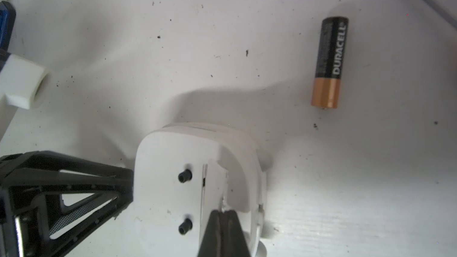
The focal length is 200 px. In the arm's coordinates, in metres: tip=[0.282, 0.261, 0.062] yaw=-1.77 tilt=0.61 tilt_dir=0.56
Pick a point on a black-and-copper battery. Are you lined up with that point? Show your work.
Black-and-copper battery: pixel (334, 25)
Spot straight below the gripper: (235, 201)
Offset right in the picture ≈ 0.048 m
Offset up in the picture ≈ 0.092 m
Picture right, in the arm's axes = (cos(yaw), sin(yaw)) = (cos(-1.77), sin(-1.77)) = (-0.198, -0.980)
Picture up, in the arm's axes = (-sin(yaw), cos(yaw)) = (0.980, -0.198)
Move = offset right · picture right + offset up · picture up = 0.048 · (-0.198, -0.980) + 0.092 · (0.980, -0.198) = (0.081, -0.065) m
New position = tip + move = (0.282, 0.261) + (0.081, -0.065) = (0.363, 0.196) m
Distance to move = √(0.081² + (-0.065)²) = 0.104 m
Lined up (within 0.02 m)? 0.104 ≥ 0.02, so no
